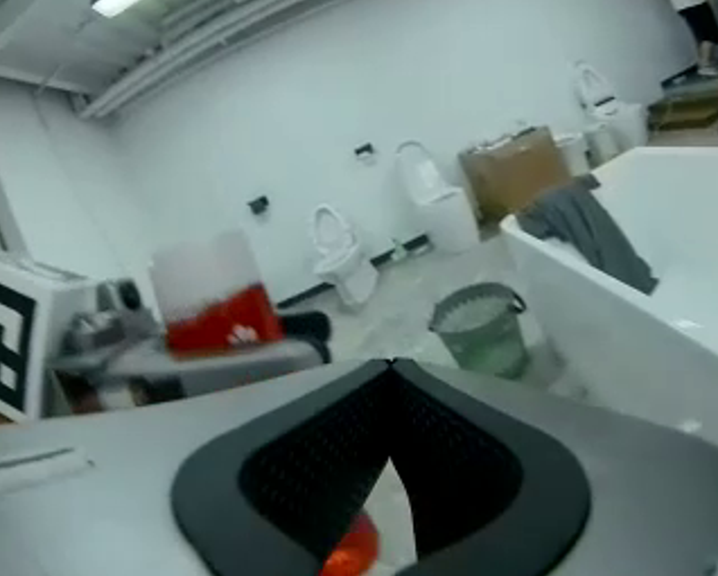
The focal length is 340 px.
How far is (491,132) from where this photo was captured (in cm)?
282.2

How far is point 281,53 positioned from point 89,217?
218.2cm

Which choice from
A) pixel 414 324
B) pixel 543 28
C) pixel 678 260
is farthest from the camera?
pixel 543 28

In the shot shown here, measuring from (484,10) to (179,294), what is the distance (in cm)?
366.9

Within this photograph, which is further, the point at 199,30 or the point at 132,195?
the point at 132,195

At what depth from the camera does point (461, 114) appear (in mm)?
2773

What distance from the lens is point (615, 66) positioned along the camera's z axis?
8.278 feet

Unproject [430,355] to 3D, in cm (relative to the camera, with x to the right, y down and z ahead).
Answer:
(34.5, 34.3, 170.7)

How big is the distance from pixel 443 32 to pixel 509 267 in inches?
90.46

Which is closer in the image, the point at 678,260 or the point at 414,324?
the point at 678,260

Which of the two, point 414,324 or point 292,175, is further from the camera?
point 292,175

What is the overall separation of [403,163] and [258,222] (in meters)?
1.461

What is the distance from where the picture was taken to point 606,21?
2344 millimetres

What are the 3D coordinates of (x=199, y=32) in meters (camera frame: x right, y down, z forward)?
(-1.390, -1.986, 2.174)

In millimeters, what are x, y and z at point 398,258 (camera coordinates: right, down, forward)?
(365, -266, 3165)

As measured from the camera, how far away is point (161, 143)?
2.918 meters

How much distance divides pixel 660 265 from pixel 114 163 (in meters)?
4.063

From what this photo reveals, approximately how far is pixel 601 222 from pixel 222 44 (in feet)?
10.740

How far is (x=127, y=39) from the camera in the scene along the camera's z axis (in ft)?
7.183

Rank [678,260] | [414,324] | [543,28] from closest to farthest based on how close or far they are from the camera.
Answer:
[678,260]
[414,324]
[543,28]

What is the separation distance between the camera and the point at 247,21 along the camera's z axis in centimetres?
223.3

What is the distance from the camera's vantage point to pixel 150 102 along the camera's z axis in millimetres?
2784

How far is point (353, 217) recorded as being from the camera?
3125 millimetres
